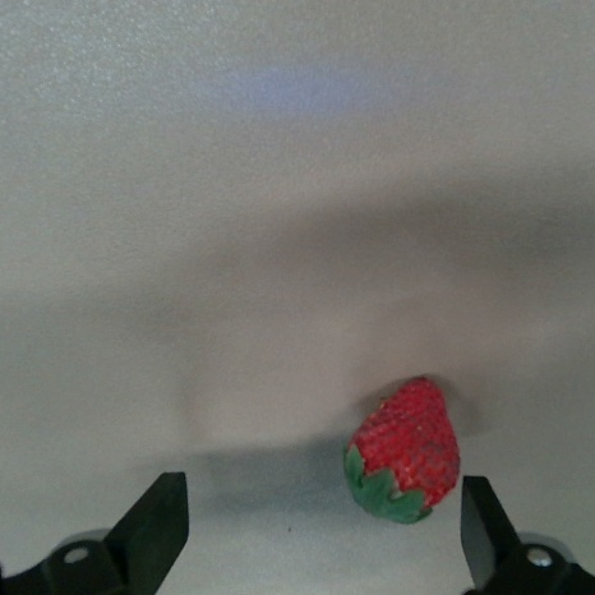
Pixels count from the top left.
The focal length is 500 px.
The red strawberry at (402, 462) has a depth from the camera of 131 mm.
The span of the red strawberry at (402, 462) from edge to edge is 34 mm.
